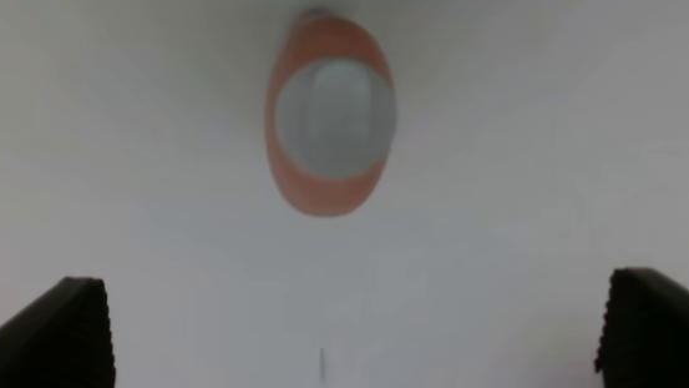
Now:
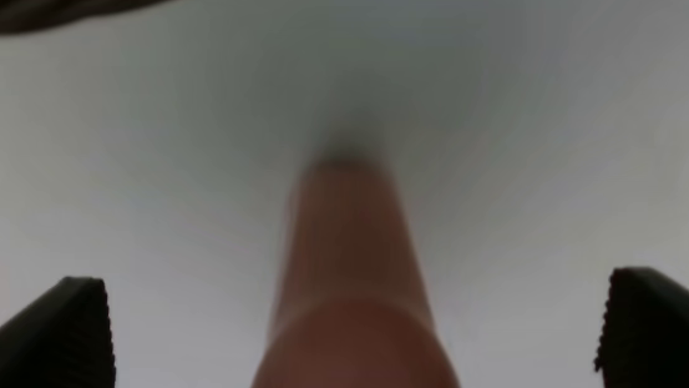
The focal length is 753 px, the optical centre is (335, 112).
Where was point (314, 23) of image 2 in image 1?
out of view
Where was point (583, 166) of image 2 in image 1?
[486, 29]
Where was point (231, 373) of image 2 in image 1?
[245, 172]
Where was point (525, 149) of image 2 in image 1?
[447, 17]
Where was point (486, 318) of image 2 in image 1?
[421, 135]
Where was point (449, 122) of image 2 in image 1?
out of view
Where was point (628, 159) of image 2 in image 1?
[515, 24]
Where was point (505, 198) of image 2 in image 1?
[434, 51]
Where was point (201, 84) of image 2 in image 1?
out of view
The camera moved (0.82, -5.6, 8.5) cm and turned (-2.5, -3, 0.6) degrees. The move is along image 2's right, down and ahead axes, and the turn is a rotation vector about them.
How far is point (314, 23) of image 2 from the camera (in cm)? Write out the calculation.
In image 1: out of view, so can't triangulate
Estimated depth ≈ 18.0 cm
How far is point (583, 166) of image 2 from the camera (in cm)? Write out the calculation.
In image 1: (486, 29)
Lens distortion: small
Corrected for the turn = (486, 29) rotated by (2.5, 3, -0.6) degrees = (527, -7)
Disparity in y = -7 - 166 = -173 px
Pixels from centre = -7 - 112 = -119 px
Depth = (focal length · move down - pixels from centre · move ahead) / disparity = (753 · (-5.6) - (-119) · 8.5) / (-173) = (-4216.8 - (-1011.5)) / (-173) = -3205.3 / (-173) = 18.5 cm
